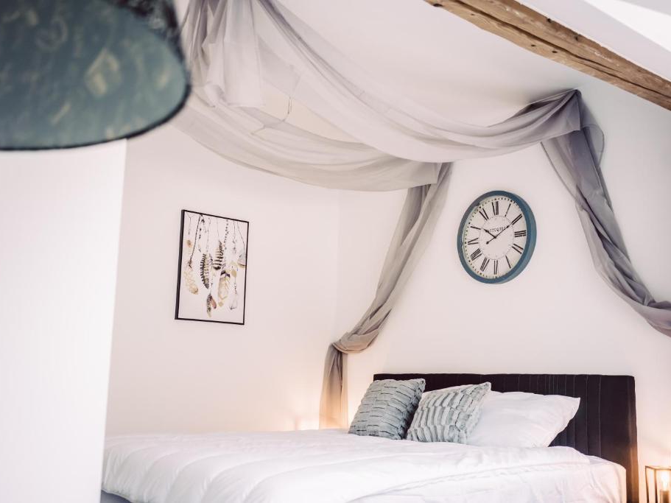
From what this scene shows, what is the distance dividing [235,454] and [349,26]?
1996mm

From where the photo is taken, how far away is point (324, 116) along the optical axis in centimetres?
262

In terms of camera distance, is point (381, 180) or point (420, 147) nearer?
point (420, 147)

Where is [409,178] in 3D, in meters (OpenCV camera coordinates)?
(0.41, -0.40, 3.60)

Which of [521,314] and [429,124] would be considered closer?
[429,124]

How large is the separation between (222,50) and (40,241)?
1096 millimetres

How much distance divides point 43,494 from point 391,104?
1.87 metres

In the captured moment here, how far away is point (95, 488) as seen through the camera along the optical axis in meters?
1.37

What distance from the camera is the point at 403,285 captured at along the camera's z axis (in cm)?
464

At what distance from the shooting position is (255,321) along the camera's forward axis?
16.0 ft

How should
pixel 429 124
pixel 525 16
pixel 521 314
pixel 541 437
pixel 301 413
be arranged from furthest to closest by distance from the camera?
pixel 301 413 → pixel 521 314 → pixel 541 437 → pixel 429 124 → pixel 525 16

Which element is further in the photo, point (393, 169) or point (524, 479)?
point (393, 169)

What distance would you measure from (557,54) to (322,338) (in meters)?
3.26

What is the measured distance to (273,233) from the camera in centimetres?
507

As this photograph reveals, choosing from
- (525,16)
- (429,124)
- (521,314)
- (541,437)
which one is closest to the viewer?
(525,16)

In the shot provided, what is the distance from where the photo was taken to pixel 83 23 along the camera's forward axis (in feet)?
2.24

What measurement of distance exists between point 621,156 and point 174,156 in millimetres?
2871

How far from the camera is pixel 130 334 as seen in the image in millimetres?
4225

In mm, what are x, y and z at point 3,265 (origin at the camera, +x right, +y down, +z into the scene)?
(-651, 27, 1274)

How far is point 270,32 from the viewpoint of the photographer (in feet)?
7.68

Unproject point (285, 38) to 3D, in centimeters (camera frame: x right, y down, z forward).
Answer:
(-18, -76, 234)

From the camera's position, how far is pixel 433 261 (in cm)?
458

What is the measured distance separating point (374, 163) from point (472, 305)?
55.1 inches
